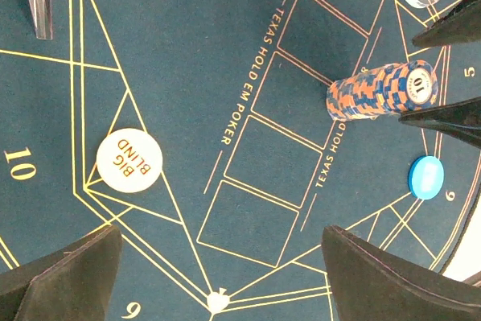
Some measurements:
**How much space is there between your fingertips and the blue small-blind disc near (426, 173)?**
Approx. 13.2 inches.

